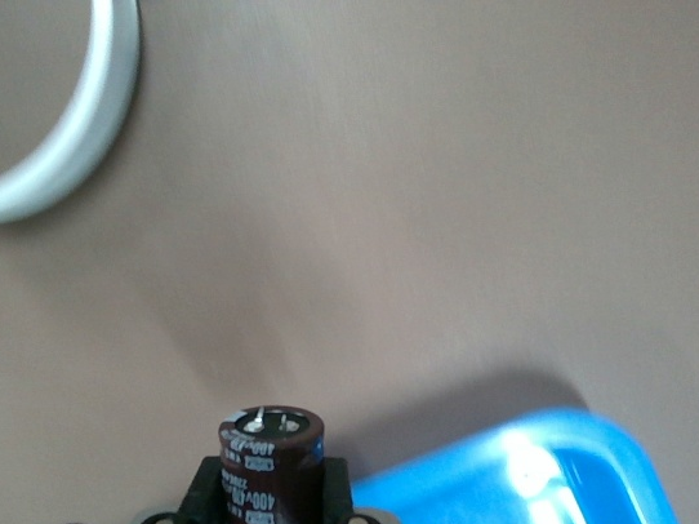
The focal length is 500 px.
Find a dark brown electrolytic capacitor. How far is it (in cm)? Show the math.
Position in the image: (270, 444)
Edge pixels: (226, 500), (320, 500)
Span in pixels = 320 − 226 = 94 px
Actual span ≈ 2.6 cm
Depth = focal length × actual span ÷ span in pixels = 500 × 2.6 ÷ 94 = 13.8 cm
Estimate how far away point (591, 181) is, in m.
0.206
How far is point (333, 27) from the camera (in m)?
0.209
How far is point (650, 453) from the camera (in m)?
0.217
